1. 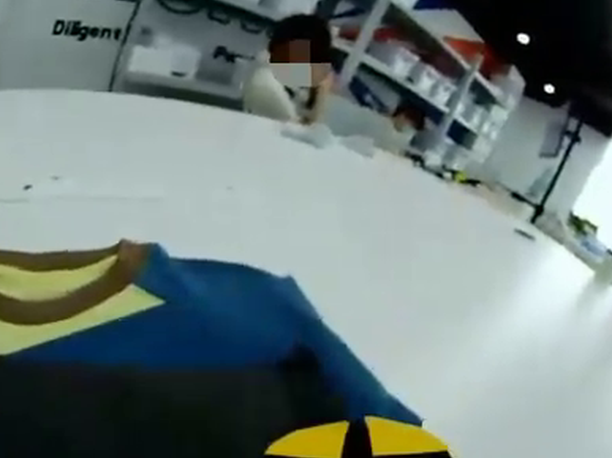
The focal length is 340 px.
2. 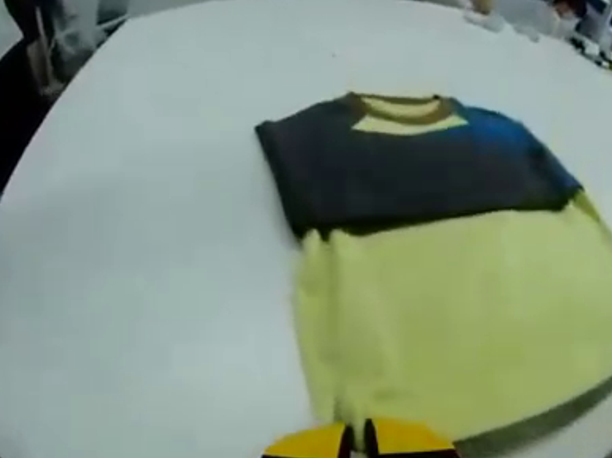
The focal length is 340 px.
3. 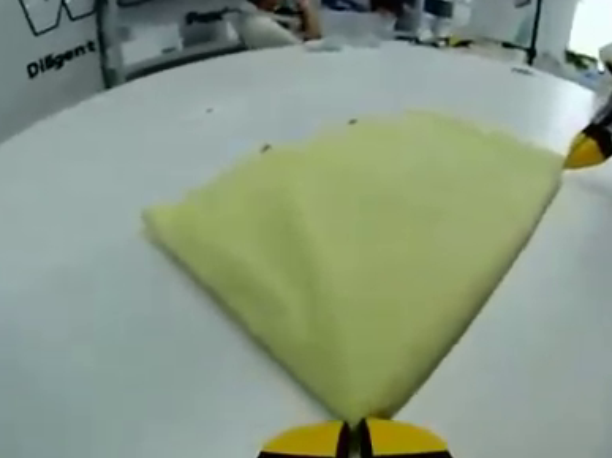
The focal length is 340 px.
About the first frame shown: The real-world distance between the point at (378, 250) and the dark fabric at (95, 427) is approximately 333 millimeters.
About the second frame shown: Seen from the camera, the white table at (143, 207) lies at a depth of 272 millimeters.
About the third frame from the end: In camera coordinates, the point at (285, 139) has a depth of 772 millimeters.
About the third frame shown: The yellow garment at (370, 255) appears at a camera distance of 184 millimeters.
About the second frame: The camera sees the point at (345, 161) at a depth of 294 millimeters.
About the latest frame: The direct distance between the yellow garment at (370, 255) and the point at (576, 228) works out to 198 millimeters.
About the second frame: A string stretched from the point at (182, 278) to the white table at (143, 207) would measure 90 millimeters.
